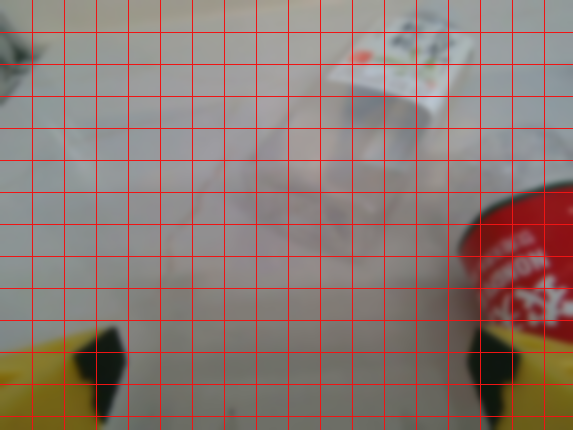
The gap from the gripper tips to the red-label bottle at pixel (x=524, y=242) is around 80 mm.
